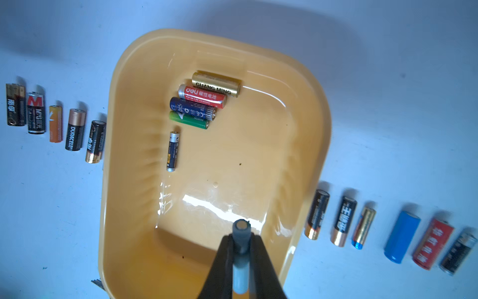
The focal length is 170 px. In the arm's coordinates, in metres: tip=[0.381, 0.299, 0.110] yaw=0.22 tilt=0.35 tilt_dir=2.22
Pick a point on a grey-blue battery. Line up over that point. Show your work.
Grey-blue battery: pixel (242, 227)
Going straight down, the gripper lands at: (239, 244)
Error right in the image ~ 0.002 m
Error up in the image ~ 0.013 m
Image right, in the arm's axes = (cos(yaw), sin(yaw)) = (cos(0.22), sin(0.22)) = (0.976, 0.218)
Image up, in the arm's axes = (-sin(yaw), cos(yaw)) = (-0.218, 0.976)
Move = error right * image right + error up * image up = 0.002 * (0.976, 0.218) + 0.013 * (-0.218, 0.976) = (-0.001, 0.013) m
Target = tip + move = (0.381, 0.299) + (-0.001, 0.013) = (0.380, 0.312) m
Length of the move = sqrt((-0.001)**2 + 0.013**2) = 0.013 m
Lined up before moving (within 0.02 m)? 0.013 < 0.02, so yes
